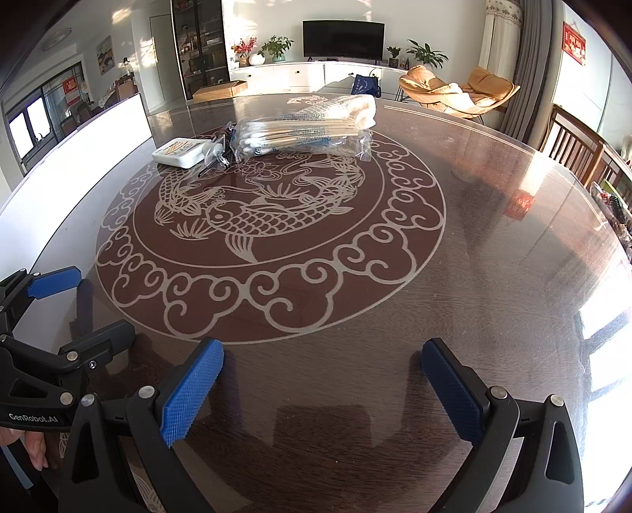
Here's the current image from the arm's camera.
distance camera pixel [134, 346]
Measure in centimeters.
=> The camera is 11 centimeters from pixel [134, 346].
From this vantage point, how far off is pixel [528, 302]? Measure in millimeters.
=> The camera is 126 millimeters from pixel [528, 302].
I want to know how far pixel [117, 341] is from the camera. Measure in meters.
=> Depth: 0.10 meters.
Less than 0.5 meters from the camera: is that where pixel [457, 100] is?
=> no
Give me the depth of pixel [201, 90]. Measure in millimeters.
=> The depth is 2061 millimeters.
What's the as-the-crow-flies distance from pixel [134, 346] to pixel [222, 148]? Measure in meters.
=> My estimate is 0.21 meters.
